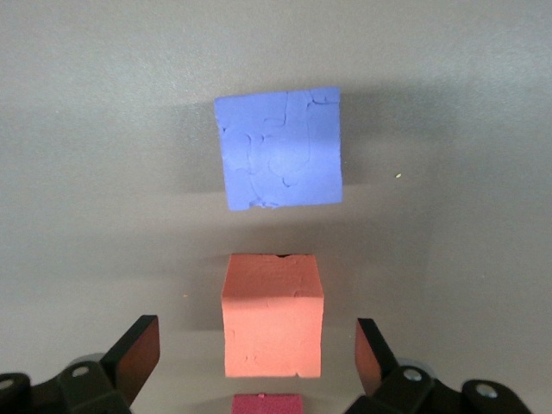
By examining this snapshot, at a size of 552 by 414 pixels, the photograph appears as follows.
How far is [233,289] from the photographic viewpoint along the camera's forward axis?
8.05 inches

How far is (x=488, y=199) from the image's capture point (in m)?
0.24

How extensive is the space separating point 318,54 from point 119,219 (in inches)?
7.03

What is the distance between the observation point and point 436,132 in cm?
22.5

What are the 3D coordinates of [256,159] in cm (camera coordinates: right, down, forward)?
(-1.1, -2.6, 17.1)

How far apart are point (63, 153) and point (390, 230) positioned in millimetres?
237

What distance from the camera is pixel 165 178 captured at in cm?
23.4

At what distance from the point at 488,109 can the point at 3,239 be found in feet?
1.17

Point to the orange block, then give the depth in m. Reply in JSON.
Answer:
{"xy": [272, 319], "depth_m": 0.201}

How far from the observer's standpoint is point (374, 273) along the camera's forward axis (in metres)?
0.26

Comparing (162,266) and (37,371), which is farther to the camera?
(37,371)

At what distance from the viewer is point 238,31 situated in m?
0.20

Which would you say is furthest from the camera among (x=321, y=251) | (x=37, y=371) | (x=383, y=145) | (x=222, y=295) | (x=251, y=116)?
(x=37, y=371)

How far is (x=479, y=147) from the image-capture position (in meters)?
0.23

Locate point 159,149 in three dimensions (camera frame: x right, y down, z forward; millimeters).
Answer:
(-81, -42, 227)

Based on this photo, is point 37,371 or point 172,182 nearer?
point 172,182

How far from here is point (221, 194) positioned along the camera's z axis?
0.24 m

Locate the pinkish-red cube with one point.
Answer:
(267, 403)

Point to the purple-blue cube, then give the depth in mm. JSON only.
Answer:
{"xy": [280, 148], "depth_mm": 170}

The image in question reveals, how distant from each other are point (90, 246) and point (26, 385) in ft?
0.55
